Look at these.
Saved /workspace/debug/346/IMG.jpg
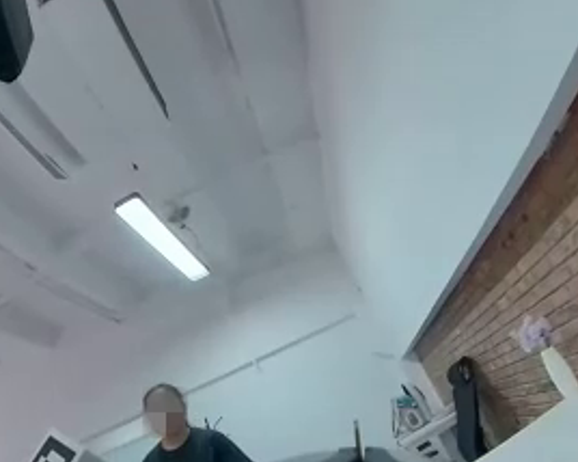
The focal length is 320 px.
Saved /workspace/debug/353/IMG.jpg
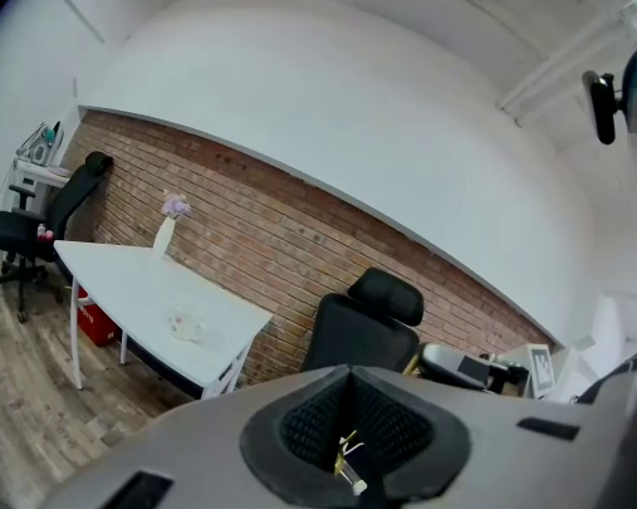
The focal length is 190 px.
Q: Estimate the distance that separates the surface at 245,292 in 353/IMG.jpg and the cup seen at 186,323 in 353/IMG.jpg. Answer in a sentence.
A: Going straight from the surface at 245,292 in 353/IMG.jpg to the cup seen at 186,323 in 353/IMG.jpg covers 1.8 ft.
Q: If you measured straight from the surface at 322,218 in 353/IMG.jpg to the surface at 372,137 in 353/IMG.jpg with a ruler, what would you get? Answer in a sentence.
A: The actual distance between the surface at 322,218 in 353/IMG.jpg and the surface at 372,137 in 353/IMG.jpg is close to 1.6 ft.
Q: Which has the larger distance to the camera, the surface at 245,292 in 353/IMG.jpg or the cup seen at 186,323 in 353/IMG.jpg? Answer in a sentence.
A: Of the surface at 245,292 in 353/IMG.jpg and the cup seen at 186,323 in 353/IMG.jpg, the more remote from the camera is the surface at 245,292 in 353/IMG.jpg.
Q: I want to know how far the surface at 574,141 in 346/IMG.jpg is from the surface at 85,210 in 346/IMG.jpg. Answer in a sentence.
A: Taking depth into account, the surface at 574,141 in 346/IMG.jpg and the surface at 85,210 in 346/IMG.jpg are 10.4 ft apart.
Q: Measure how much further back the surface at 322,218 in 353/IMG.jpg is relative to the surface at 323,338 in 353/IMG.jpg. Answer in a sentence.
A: The range offset of the surface at 322,218 in 353/IMG.jpg beyond the surface at 323,338 in 353/IMG.jpg is 0.5 ft.
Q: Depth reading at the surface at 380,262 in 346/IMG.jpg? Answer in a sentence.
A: The z-distance from the camera to the surface at 380,262 in 346/IMG.jpg is 7.8 ft.
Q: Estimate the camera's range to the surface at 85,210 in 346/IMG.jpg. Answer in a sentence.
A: The z-distance from the camera to the surface at 85,210 in 346/IMG.jpg is 8.8 ft.
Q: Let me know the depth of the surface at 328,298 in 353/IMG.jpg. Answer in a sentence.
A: The camera is separated from the surface at 328,298 in 353/IMG.jpg by 2.9 ft.
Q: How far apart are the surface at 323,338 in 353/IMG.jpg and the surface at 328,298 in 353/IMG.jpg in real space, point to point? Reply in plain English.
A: Straight-line distance, the surface at 323,338 in 353/IMG.jpg to the surface at 328,298 in 353/IMG.jpg: 0.6 ft.
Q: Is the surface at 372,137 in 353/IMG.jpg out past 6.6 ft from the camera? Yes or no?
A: No
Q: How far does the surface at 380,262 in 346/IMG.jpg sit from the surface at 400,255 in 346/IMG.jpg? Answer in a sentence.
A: The actual distance between the surface at 400,255 in 346/IMG.jpg and the surface at 380,262 in 346/IMG.jpg is close to 1.6 ft.
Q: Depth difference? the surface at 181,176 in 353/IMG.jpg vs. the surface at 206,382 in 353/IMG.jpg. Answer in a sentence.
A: The additional distance from the camera to the surface at 181,176 in 353/IMG.jpg, beyond the surface at 206,382 in 353/IMG.jpg, is 2.2 ft.
